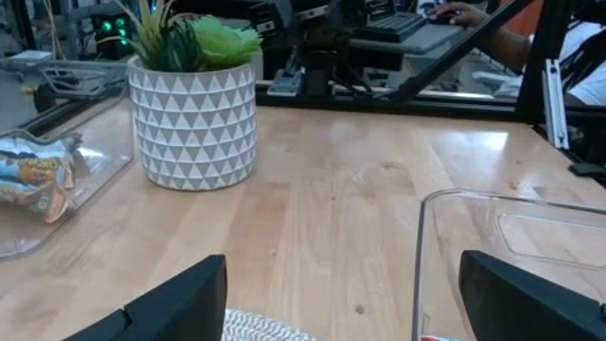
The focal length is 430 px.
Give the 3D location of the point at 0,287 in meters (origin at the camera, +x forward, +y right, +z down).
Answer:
(0.312, -0.227, 0.088)

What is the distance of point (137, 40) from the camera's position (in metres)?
0.44

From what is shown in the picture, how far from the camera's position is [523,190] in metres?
0.50

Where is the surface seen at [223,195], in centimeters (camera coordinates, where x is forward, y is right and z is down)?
(45.5, -8.5, 2.7)

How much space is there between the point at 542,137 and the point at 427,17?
896mm

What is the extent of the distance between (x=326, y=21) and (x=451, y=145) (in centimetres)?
25.2

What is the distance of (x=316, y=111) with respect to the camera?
737 millimetres

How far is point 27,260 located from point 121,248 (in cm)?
7.3

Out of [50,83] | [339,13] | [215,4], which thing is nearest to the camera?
[339,13]

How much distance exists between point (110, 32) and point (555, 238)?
5.64 metres

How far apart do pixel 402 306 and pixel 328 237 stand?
10.1 centimetres

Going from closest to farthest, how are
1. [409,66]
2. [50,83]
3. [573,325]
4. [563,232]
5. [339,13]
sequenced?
1. [573,325]
2. [563,232]
3. [339,13]
4. [50,83]
5. [409,66]

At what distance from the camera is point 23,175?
42.0 cm

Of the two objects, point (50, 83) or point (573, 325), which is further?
point (50, 83)

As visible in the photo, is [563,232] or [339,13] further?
[339,13]

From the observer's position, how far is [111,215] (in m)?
0.41

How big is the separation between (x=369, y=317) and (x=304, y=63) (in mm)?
518

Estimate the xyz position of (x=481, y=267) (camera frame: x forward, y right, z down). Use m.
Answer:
(0.094, 0.040, 0.022)

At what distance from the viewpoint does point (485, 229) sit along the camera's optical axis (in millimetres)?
414

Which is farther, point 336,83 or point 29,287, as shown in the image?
point 336,83

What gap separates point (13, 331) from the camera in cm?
27.6

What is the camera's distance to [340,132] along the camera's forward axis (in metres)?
0.65

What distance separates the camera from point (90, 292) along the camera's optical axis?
31.2cm
